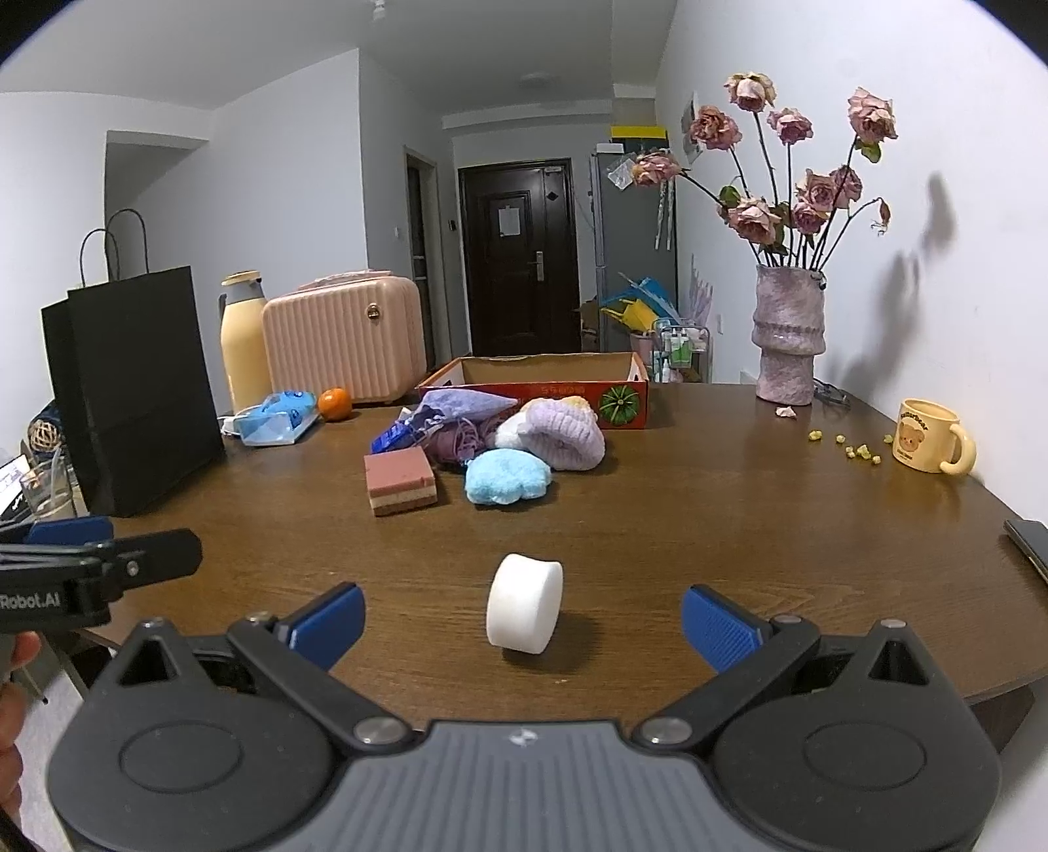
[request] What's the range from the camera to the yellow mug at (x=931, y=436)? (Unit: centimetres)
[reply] Approximately 47.2 centimetres.
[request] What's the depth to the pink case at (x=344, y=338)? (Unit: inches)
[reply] I'd say 33.2 inches.
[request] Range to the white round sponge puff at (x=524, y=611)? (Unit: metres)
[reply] I'd estimate 0.280 metres.
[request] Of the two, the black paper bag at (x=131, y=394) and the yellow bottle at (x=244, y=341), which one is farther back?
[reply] The yellow bottle is farther.
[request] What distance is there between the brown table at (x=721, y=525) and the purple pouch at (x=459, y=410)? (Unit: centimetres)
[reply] Best guess: 30.9 centimetres.
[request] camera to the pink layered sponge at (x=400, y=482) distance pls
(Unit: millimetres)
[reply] Approximately 492 millimetres.
